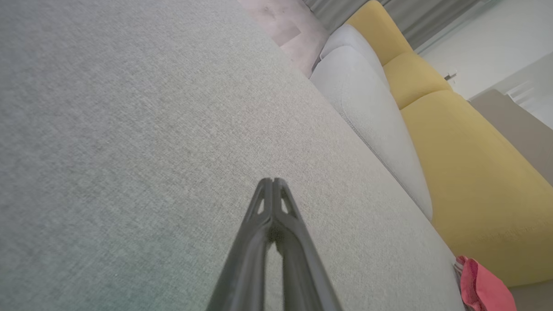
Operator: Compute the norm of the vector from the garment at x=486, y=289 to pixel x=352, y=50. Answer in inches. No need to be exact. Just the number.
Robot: 51
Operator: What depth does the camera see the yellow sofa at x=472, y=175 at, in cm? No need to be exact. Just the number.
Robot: 82
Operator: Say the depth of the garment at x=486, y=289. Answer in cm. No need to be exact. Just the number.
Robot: 38
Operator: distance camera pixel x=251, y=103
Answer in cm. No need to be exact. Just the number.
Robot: 23
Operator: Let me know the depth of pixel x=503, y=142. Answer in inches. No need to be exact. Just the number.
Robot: 34
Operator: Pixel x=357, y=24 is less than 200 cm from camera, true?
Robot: No
